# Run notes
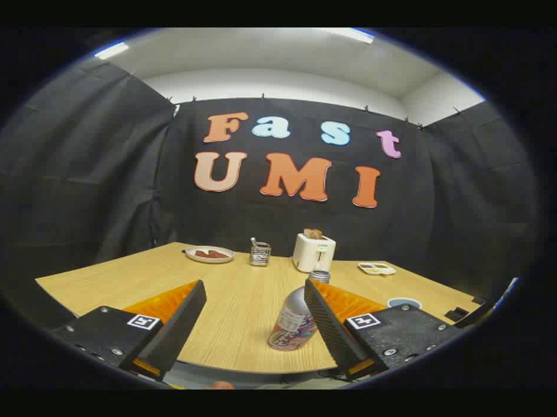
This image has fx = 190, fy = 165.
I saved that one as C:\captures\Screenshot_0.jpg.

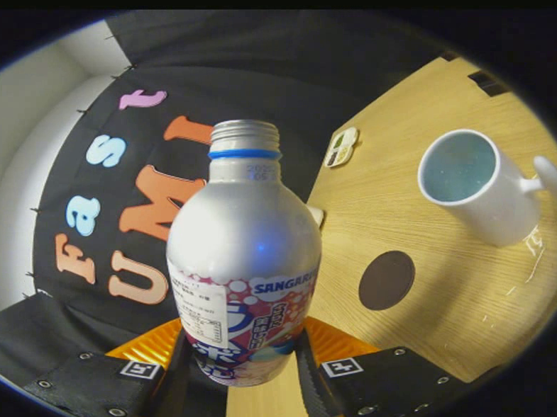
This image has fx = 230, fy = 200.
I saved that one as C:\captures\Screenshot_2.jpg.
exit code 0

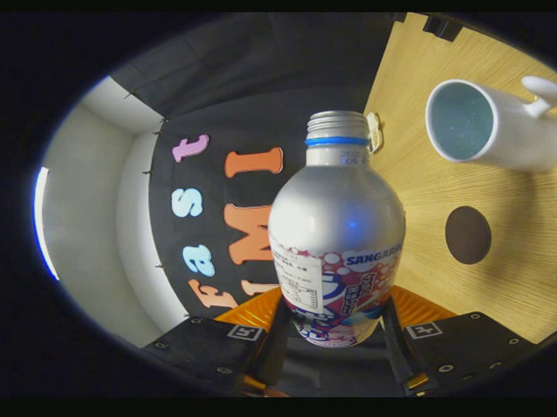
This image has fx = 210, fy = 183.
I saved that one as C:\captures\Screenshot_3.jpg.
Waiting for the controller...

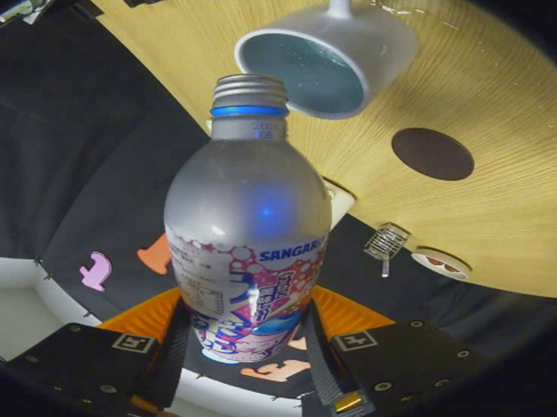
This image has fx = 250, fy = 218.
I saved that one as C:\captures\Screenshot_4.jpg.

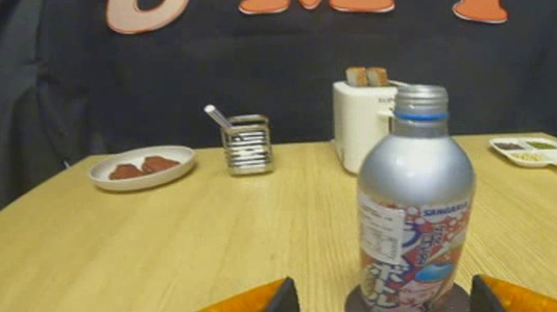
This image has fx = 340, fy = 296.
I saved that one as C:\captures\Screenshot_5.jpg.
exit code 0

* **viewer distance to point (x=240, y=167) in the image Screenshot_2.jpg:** 85 mm.
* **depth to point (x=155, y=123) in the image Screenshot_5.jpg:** 813 mm.
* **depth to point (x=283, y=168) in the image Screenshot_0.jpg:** 952 mm.
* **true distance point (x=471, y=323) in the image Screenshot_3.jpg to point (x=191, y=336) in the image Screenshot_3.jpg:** 125 mm.
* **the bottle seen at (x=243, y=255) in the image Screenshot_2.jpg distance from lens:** 72 mm.
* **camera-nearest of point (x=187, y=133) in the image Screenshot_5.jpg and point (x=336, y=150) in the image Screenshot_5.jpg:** Point (x=336, y=150) in the image Screenshot_5.jpg.
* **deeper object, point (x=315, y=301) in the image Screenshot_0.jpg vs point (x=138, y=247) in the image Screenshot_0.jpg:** Point (x=138, y=247) in the image Screenshot_0.jpg.
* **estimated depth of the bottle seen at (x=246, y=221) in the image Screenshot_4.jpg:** 74 mm.
